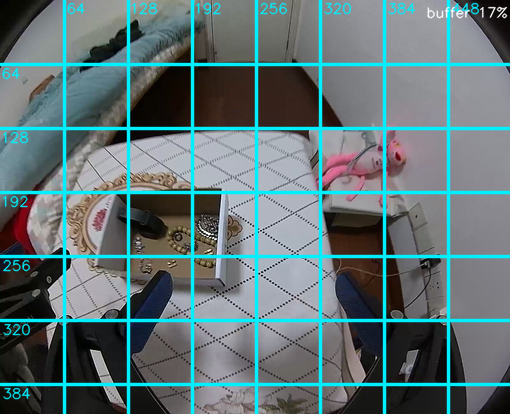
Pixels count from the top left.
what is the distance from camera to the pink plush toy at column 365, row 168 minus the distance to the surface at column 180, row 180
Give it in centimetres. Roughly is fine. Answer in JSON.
{"result_cm": 32}
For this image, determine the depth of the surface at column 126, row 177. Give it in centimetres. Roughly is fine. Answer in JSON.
{"result_cm": 35}
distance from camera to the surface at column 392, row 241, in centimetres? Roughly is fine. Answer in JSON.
{"result_cm": 69}
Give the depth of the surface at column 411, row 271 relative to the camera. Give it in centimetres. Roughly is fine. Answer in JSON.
{"result_cm": 55}
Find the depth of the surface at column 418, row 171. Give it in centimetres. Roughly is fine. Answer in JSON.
{"result_cm": 51}
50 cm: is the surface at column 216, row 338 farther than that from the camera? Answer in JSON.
{"result": false}
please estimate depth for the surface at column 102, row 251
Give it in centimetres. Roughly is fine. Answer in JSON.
{"result_cm": 21}
